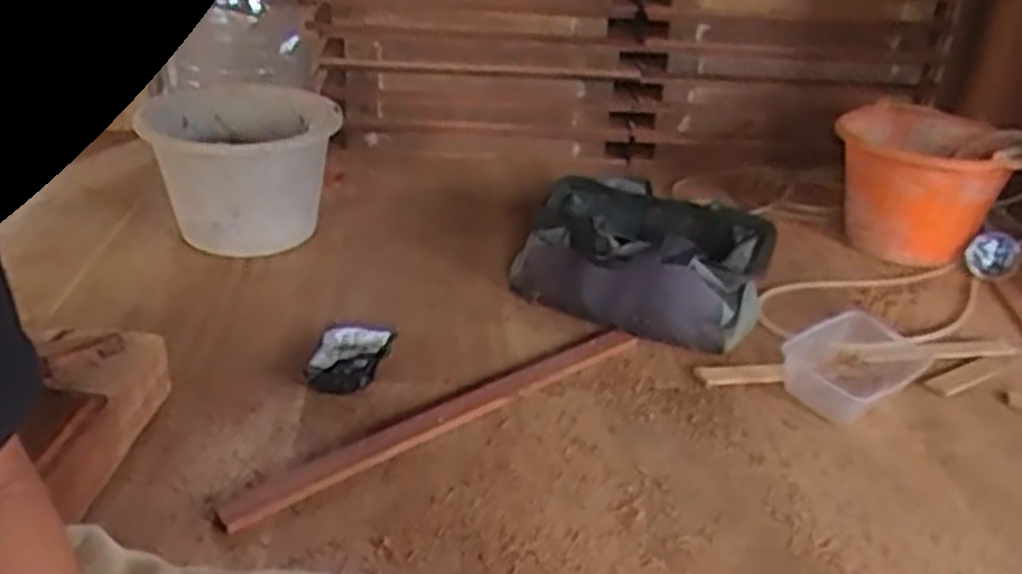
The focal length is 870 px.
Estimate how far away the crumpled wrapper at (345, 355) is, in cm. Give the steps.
Endpoints: (307, 384), (396, 333)
Actual size ≈ 11.9 cm
Size in pixels = √((396 - 307)² + (384 - 333)²) = 103 px
Distance from the camera = focal length × actual size / size in pixels = 870 × 11.9 / 103 = 100.5 cm
